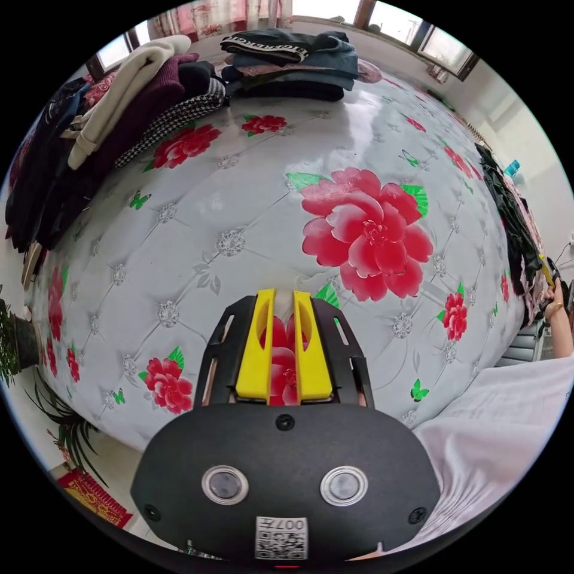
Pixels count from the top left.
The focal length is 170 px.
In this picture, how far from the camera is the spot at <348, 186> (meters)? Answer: 0.24 metres
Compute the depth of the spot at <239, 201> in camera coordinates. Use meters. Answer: 0.23 metres
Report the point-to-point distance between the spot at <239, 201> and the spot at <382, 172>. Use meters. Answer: 0.27 metres
